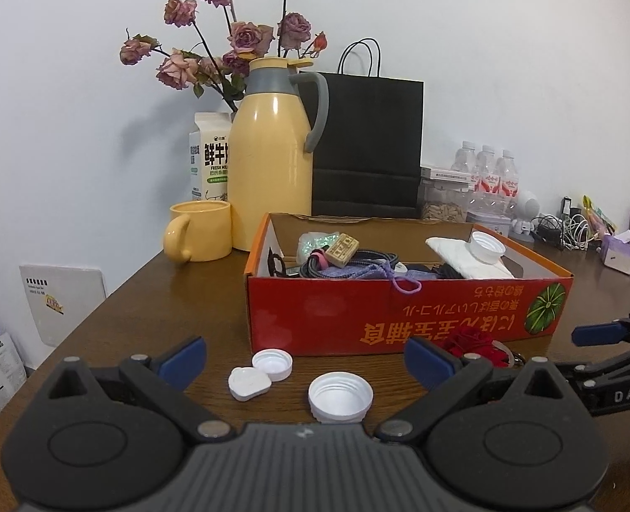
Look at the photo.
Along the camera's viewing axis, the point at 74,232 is 71.8 cm out.
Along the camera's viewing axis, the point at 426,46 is 60.4 cm out.
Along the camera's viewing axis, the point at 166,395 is 6.8 cm out.
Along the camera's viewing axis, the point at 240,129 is 43.5 cm out.
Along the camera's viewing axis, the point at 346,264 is 30.4 cm out.
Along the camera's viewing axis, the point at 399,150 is 57.9 cm out.
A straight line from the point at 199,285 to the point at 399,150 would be 45.0 cm long.
